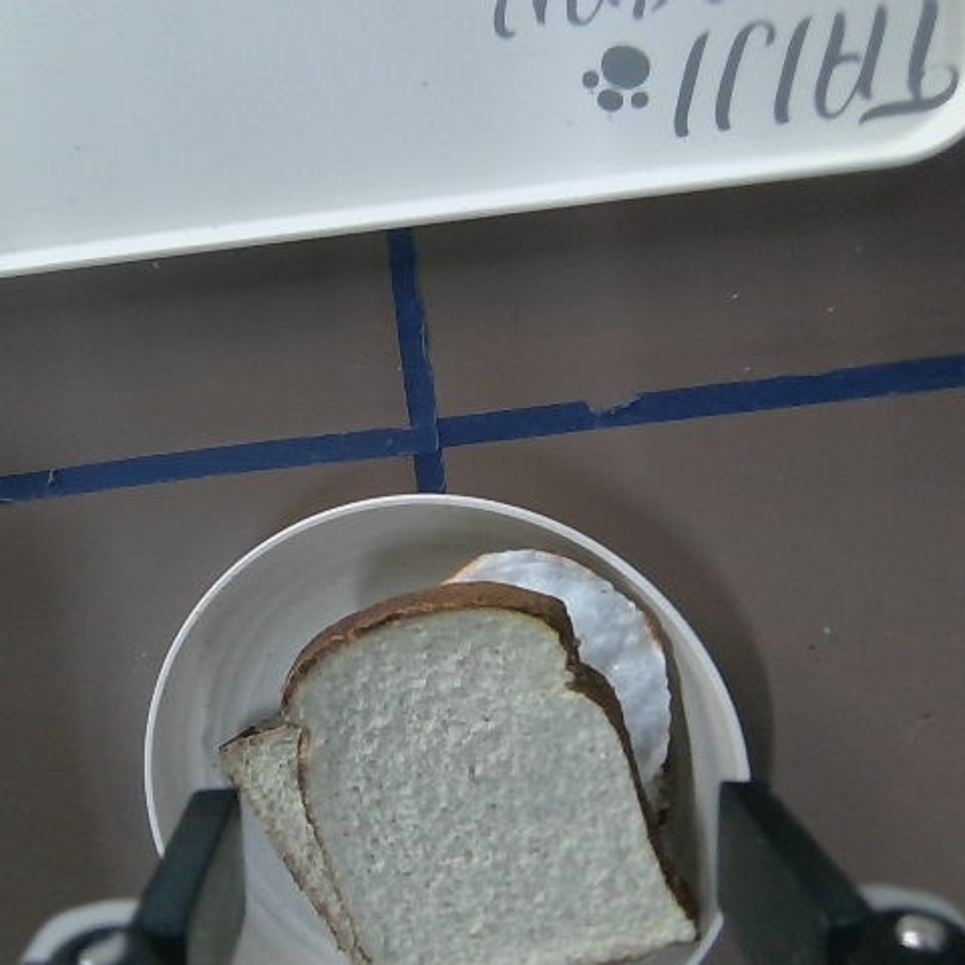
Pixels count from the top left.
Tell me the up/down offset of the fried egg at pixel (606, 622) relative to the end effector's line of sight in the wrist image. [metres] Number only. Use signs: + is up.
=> 0.003
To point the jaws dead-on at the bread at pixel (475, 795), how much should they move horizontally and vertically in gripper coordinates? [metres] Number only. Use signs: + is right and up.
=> [0.007, -0.044]
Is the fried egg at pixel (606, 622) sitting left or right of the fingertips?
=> right
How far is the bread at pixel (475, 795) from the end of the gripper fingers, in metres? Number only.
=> 0.117
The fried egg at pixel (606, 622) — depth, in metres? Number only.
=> 0.285
